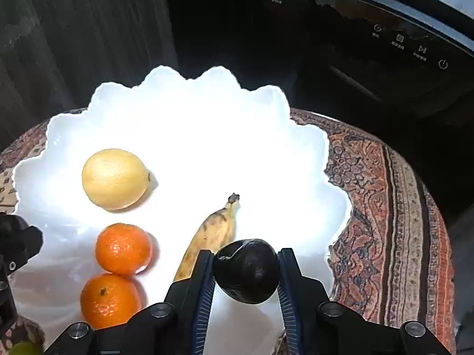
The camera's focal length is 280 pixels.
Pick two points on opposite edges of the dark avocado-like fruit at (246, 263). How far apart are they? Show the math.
Real span ≈ 2.7 cm
Edges: (246, 239), (246, 304)
Span in pixels = 304 - 239 = 65 px
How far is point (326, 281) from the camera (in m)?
0.154
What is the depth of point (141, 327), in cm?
6.7
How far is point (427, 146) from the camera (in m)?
0.310
